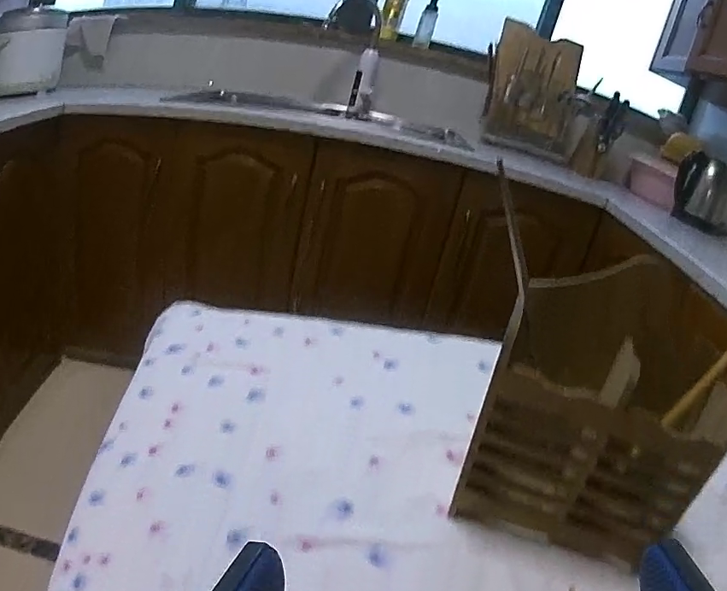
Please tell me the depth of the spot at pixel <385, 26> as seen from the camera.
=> About 1576 millimetres.
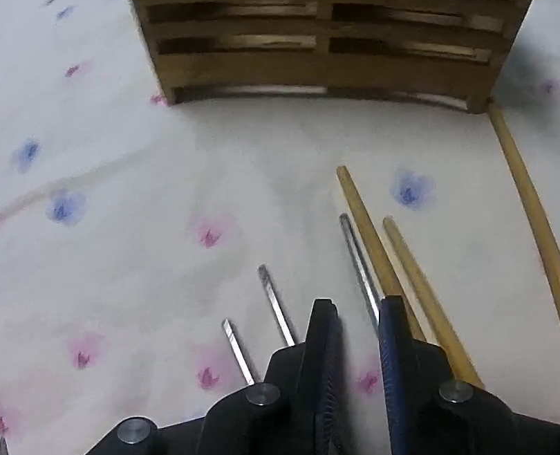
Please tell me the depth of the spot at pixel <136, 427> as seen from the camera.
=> About 75 millimetres.
